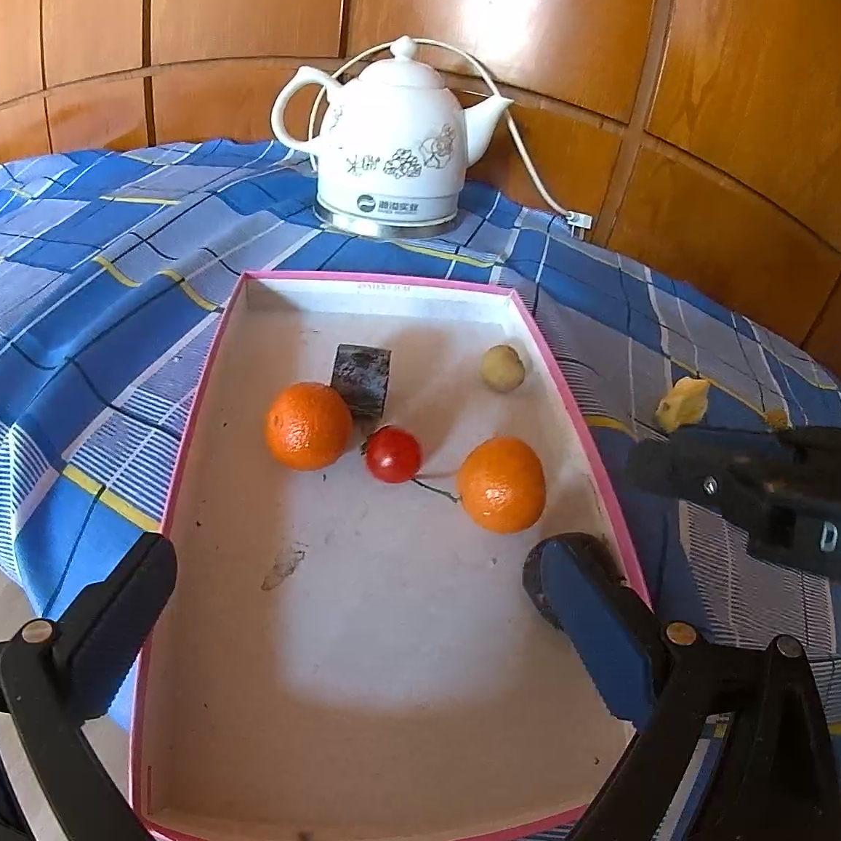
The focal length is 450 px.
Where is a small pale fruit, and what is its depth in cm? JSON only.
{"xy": [504, 373], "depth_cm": 24.6}
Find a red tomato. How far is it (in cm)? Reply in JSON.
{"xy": [391, 448], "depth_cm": 19.6}
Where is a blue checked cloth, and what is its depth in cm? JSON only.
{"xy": [40, 323], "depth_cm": 26.1}
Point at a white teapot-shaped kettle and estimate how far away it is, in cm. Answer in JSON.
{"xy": [395, 143], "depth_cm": 34.1}
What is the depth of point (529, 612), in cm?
16.5
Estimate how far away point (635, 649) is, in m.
0.061
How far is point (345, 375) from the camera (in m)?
0.212
